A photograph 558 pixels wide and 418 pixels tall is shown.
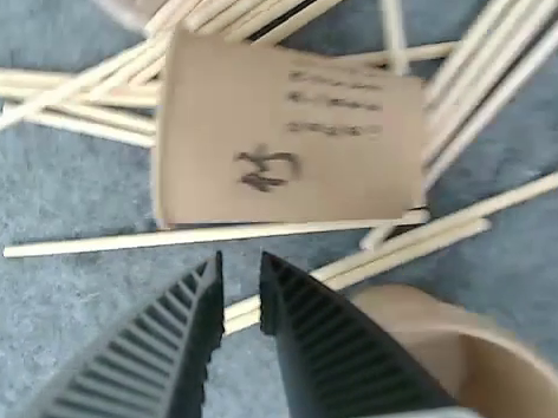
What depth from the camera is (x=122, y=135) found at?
244 millimetres

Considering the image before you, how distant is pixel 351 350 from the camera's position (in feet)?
0.317

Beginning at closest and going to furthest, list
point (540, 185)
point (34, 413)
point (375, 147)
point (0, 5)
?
point (34, 413), point (375, 147), point (540, 185), point (0, 5)

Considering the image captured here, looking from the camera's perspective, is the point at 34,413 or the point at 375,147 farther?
the point at 375,147

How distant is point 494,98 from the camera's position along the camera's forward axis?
0.220 metres

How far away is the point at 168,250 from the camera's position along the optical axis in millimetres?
247

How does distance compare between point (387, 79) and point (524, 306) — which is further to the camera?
point (524, 306)

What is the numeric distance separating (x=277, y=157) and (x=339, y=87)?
0.110 ft

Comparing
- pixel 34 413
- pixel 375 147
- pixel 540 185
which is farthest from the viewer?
pixel 540 185

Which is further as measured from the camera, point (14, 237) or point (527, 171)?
point (14, 237)

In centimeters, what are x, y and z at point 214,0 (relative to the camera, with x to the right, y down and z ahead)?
(-2.8, -9.1, 22.9)

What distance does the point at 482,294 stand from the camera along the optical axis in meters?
0.231

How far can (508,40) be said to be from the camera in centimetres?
22.0

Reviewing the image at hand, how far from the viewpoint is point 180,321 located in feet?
0.343

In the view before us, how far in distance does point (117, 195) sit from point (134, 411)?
17.8 centimetres

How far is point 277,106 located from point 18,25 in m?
0.155

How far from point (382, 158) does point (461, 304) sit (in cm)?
8.8

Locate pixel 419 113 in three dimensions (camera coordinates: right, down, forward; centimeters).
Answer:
(4.9, -3.3, 18.7)

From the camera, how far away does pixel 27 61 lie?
248mm

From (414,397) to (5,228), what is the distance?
0.756 ft

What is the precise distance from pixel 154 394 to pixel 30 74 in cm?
20.7

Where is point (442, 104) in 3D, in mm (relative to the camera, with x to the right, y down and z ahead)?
(68, -43, 221)

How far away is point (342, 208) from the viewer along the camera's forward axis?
7.00 inches
